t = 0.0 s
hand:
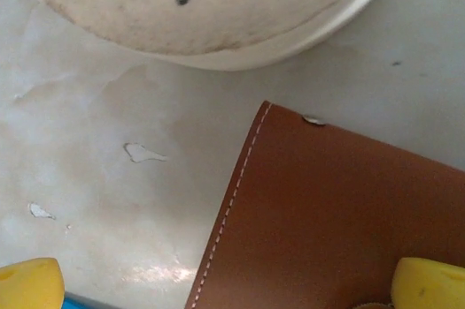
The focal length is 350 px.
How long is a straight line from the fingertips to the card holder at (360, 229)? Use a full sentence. The gap between the jaw tips and the card holder at (360, 229) is about 0.041 m.
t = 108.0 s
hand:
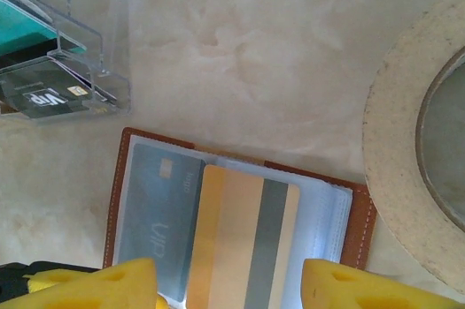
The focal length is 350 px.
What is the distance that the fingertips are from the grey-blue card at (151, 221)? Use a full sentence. Measured at the fingertips, my distance to the grey-blue card at (151, 221) is 0.126 m.
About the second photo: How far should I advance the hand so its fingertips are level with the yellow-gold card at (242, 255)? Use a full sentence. Along where the gripper points, the separation between its tips and the yellow-gold card at (242, 255) is 0.068 m.
